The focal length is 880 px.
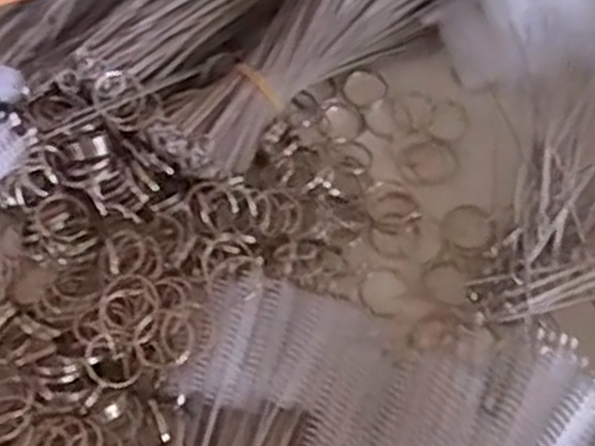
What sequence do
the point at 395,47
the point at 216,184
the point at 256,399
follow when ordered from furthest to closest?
1. the point at 395,47
2. the point at 216,184
3. the point at 256,399

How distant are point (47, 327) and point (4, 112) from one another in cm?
10.6

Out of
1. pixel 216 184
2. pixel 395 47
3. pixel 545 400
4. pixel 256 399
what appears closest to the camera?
pixel 545 400

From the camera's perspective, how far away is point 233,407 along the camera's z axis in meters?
0.370

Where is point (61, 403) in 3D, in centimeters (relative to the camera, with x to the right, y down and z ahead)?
(-9.8, 7.5, 37.5)

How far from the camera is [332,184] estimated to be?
0.430 m

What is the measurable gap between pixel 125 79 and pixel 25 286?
0.108 m

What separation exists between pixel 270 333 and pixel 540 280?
0.388ft

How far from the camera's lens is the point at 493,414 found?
33.4 centimetres

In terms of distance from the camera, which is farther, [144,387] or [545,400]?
[144,387]

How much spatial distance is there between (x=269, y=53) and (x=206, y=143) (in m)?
0.058

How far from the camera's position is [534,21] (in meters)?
0.423

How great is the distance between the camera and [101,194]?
1.377 feet

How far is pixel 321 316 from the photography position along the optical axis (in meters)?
0.380

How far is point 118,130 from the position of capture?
0.425 meters

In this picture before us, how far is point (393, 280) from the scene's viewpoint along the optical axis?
0.416 m

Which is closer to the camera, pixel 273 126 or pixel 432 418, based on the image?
pixel 432 418

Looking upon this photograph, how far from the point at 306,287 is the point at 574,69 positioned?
169 mm

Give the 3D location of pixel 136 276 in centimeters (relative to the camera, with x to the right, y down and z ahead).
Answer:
(-7.2, 2.4, 39.9)

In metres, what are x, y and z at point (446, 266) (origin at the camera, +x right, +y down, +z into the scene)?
(0.071, 0.021, 0.417)

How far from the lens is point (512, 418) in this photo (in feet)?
1.084

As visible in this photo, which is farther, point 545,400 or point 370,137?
point 370,137

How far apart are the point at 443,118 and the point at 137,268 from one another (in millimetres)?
174
